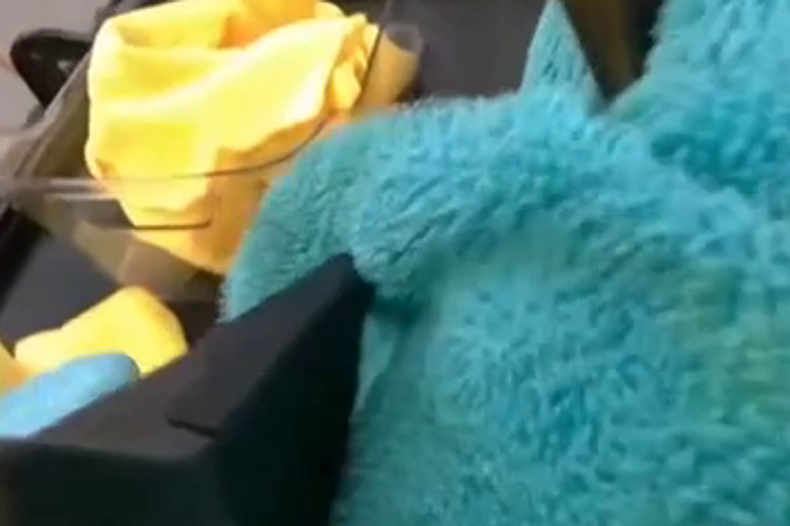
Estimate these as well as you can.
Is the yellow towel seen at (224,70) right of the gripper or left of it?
Left.
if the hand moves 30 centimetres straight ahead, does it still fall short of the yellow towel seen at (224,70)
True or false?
False.
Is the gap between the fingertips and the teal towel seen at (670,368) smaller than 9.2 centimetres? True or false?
True.
